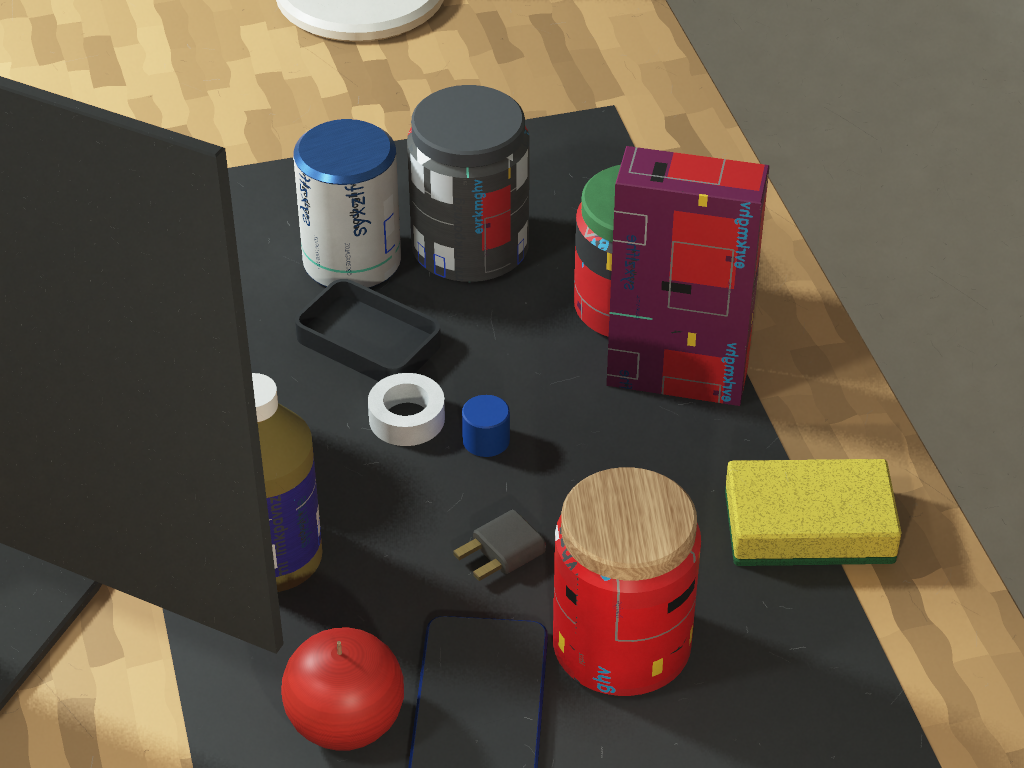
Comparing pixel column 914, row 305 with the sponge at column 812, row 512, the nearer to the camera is the sponge at column 812, row 512.
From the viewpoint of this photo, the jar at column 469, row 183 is 1.53 meters away.
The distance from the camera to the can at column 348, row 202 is 1.54 meters.
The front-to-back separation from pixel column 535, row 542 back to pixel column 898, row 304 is 1.46 meters.
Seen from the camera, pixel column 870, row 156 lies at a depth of 3.08 meters.
